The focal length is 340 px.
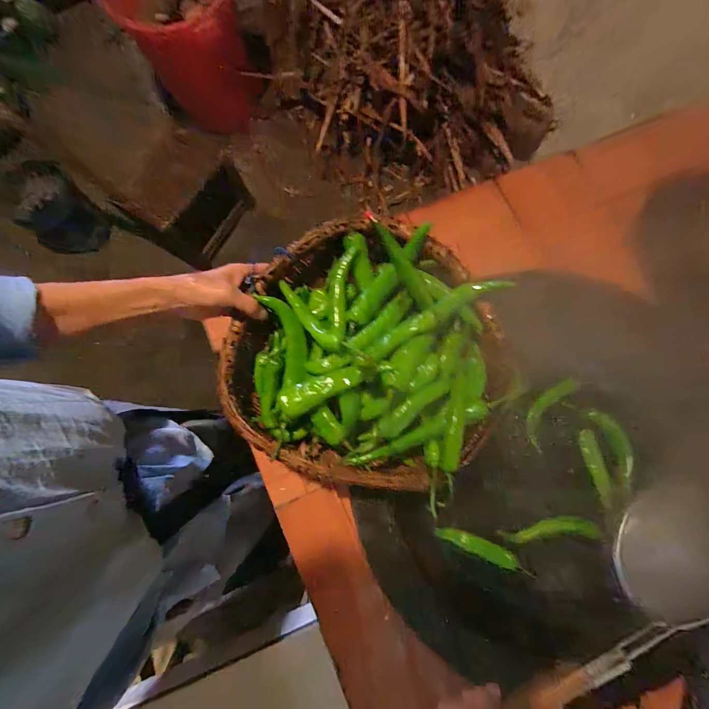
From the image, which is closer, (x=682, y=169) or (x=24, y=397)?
(x=24, y=397)

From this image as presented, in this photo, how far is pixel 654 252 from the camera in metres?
0.591

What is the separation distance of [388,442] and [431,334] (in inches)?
5.88

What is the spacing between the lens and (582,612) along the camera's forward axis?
0.501m

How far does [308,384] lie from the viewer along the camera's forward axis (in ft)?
1.356

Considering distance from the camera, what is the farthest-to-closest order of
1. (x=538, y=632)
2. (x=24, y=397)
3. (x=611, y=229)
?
(x=611, y=229)
(x=538, y=632)
(x=24, y=397)

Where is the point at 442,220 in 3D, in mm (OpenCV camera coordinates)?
(176, -268, 673)

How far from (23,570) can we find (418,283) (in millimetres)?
491

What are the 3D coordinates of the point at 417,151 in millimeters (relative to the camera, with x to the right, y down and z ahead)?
(68, -220, 365)

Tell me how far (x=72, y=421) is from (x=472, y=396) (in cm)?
42.9

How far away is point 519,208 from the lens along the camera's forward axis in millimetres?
633

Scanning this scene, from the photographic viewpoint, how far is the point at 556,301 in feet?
2.348

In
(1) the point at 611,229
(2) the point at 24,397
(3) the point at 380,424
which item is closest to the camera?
(2) the point at 24,397

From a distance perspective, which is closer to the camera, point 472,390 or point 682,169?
point 472,390

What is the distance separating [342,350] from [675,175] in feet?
1.927

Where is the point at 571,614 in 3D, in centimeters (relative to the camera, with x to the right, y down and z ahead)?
(32.5, 39.0, 50.4)

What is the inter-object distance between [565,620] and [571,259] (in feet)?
2.030

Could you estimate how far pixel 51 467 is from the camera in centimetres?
24.0

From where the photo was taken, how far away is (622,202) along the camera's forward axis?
0.576 meters

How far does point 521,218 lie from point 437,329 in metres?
0.379

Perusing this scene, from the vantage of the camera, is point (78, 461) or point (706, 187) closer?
point (78, 461)

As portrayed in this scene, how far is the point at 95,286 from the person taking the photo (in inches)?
14.44

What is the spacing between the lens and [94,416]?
1.017 ft
